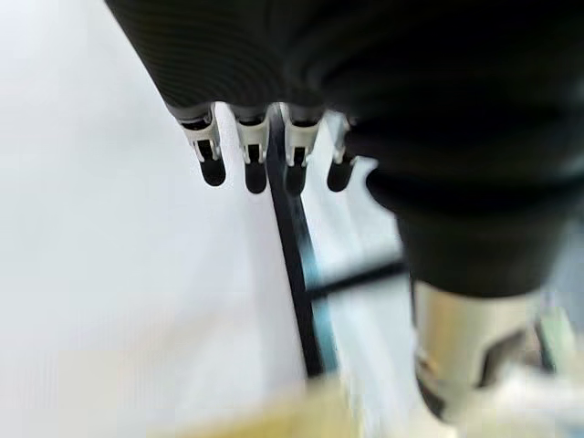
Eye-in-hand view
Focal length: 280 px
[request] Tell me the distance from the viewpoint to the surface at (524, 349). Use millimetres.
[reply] 104 mm
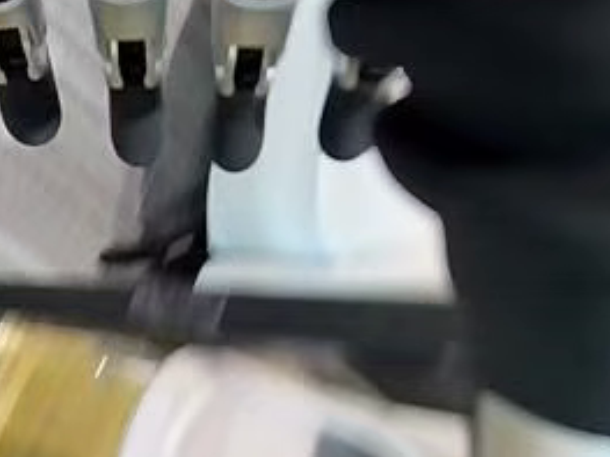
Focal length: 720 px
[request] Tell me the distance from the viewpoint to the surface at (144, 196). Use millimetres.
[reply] 837 mm
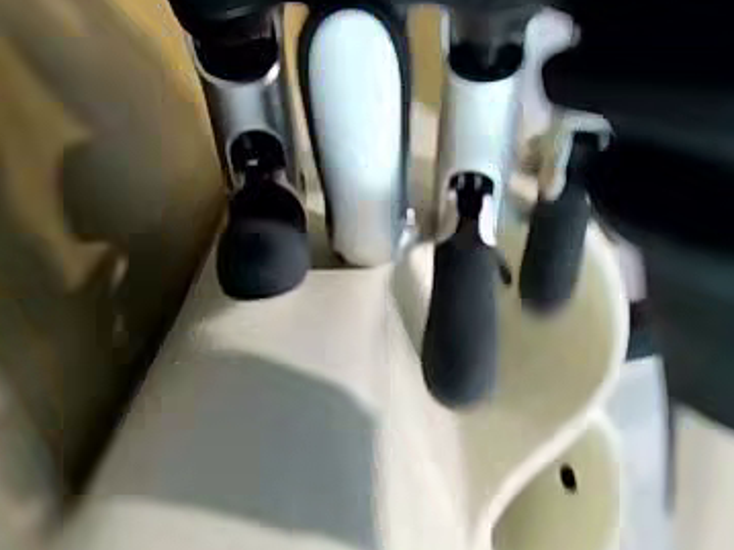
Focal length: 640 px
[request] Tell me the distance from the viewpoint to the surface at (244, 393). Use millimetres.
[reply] 86 mm
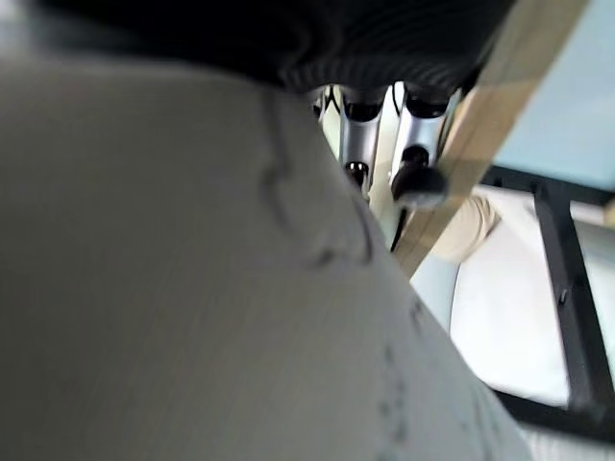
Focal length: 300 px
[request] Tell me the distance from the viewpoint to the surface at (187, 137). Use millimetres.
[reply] 43 mm
